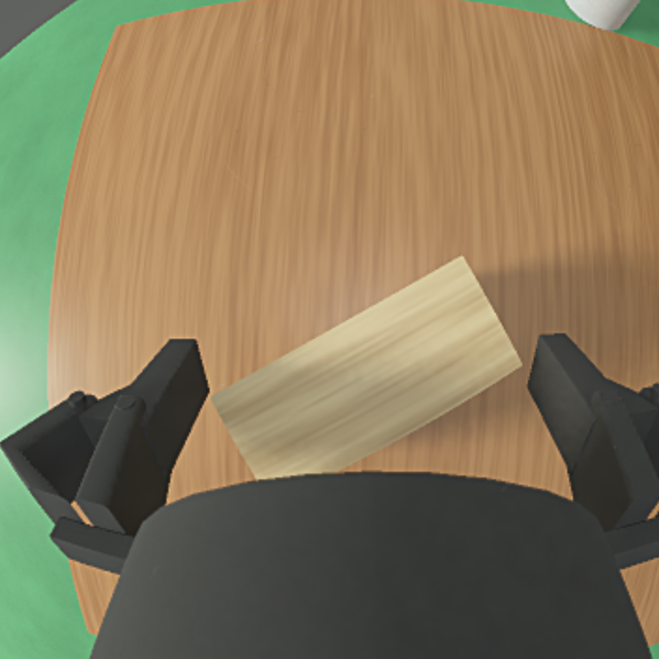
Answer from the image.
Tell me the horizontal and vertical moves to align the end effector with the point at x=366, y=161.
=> 0.1 cm left and 4.6 cm up to line up with the point at x=366, y=161.
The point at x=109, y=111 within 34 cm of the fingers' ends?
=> Yes
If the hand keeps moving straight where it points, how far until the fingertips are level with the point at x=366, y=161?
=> 8.0 cm or so.
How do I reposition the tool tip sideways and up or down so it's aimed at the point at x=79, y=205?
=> 14.2 cm left and 3.5 cm up, then it's aligned.
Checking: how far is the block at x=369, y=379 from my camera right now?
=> The depth is 10.5 cm.
